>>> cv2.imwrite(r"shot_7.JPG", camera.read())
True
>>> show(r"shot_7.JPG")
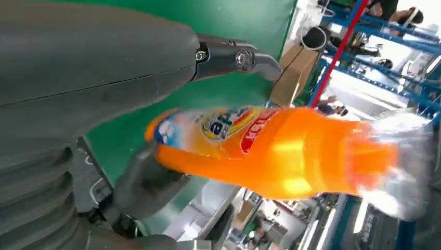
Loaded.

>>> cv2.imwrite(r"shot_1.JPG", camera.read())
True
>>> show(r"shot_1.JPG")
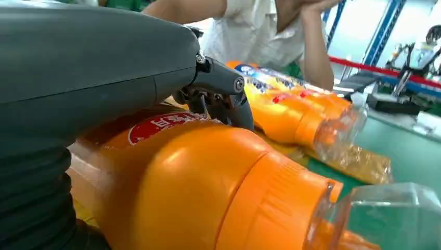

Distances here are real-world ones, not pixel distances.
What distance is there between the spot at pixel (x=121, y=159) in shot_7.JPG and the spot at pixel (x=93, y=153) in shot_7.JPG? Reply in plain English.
The direct distance between the spot at pixel (x=121, y=159) in shot_7.JPG and the spot at pixel (x=93, y=153) in shot_7.JPG works out to 7.2 centimeters.
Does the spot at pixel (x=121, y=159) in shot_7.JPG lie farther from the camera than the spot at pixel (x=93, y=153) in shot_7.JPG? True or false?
True.
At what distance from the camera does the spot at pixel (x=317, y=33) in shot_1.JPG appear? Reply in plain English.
Relative to the camera, the spot at pixel (x=317, y=33) in shot_1.JPG sits at a depth of 52.6 centimeters.
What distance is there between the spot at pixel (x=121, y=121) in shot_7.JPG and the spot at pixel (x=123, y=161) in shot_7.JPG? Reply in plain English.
Taking depth into account, the spot at pixel (x=121, y=121) in shot_7.JPG and the spot at pixel (x=123, y=161) in shot_7.JPG are 9.1 centimeters apart.
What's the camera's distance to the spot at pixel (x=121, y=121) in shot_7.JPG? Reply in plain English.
The distance from the camera to the spot at pixel (x=121, y=121) in shot_7.JPG is 37.5 centimeters.
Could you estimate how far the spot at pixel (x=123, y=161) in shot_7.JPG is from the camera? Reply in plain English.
The spot at pixel (x=123, y=161) in shot_7.JPG has a depth from the camera of 42.4 centimeters.
